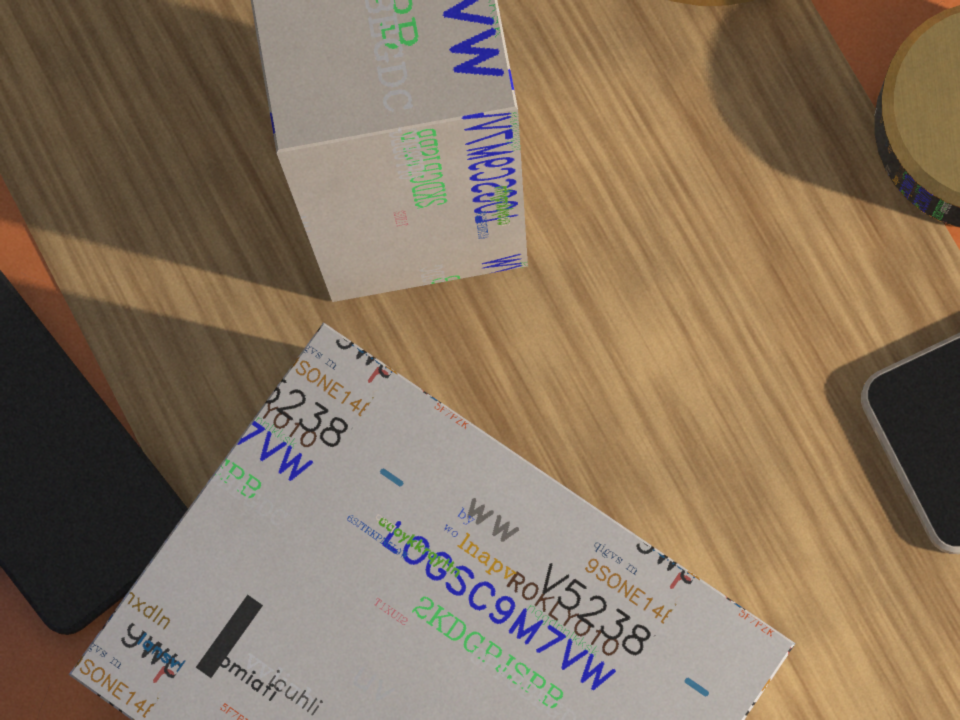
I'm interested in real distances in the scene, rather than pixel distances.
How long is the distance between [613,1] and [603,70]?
0.029 meters

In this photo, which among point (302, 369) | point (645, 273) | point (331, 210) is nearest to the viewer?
point (331, 210)

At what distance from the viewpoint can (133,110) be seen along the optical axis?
1.074 m

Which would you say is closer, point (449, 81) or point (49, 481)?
point (449, 81)

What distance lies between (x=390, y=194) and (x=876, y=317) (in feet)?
0.743

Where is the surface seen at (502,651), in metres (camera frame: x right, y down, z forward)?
(0.008, 0.105, 0.966)

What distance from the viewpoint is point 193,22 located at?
108.1 cm

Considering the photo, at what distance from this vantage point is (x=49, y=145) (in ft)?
3.518

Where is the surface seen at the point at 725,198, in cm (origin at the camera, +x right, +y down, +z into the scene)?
(9.7, -6.4, 105.9)

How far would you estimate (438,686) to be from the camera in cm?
96.4

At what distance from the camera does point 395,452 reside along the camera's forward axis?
3.223ft

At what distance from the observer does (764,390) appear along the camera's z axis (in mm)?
1042

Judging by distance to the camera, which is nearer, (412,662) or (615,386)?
(412,662)

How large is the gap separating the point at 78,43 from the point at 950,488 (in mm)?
388

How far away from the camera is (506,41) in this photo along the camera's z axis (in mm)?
1075

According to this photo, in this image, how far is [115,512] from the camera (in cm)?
103.2

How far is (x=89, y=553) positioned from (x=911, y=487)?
1.034 ft
